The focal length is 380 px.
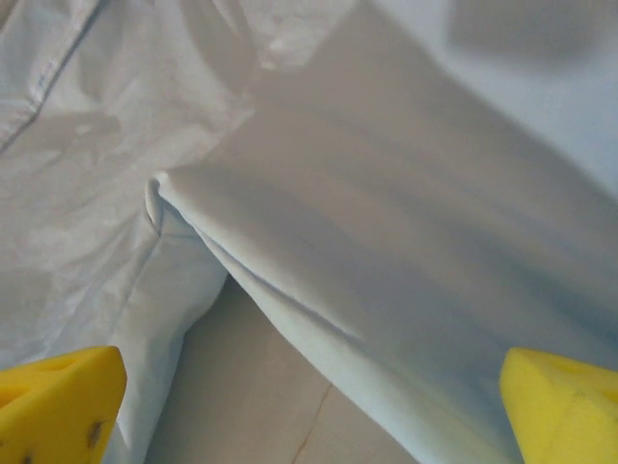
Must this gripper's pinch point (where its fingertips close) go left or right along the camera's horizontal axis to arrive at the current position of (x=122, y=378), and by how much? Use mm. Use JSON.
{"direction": "left", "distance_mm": 48}

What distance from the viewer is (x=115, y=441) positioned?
14.0 cm

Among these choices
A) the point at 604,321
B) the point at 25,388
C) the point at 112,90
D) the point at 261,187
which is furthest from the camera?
the point at 112,90

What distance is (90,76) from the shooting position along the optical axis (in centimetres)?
27.9

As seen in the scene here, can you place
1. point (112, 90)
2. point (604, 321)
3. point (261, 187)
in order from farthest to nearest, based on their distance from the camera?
1. point (112, 90)
2. point (261, 187)
3. point (604, 321)

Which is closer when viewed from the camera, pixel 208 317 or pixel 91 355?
pixel 91 355

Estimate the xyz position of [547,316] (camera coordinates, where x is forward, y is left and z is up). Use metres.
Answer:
(0.137, -0.087, -0.031)

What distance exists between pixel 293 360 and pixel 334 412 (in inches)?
1.01

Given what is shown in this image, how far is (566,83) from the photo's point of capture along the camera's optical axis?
0.14 meters

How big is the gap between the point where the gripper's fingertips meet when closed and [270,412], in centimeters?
6.8

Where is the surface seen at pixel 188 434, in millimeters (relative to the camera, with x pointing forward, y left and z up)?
(153, 48, -82)

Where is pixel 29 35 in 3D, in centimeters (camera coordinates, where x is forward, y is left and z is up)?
(27.4, 20.2, 14.3)

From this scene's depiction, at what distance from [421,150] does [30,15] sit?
0.30 metres

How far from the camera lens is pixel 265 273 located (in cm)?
13.0

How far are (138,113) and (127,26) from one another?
0.283ft

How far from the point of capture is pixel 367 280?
0.15 metres

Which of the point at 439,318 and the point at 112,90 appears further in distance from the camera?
the point at 112,90

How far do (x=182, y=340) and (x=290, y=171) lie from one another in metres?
0.09

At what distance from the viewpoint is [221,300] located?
0.587 feet

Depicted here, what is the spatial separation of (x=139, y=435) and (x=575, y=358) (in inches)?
6.23

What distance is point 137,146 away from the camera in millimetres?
235

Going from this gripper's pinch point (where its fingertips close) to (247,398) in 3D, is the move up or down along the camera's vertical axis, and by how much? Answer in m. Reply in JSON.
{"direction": "down", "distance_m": 0.034}

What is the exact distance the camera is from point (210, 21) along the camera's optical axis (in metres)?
0.25

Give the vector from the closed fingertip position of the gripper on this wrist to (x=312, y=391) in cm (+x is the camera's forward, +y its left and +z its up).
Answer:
(5.3, -0.1, -2.8)

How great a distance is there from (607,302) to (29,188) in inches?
12.45

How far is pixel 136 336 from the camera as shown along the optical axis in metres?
0.15
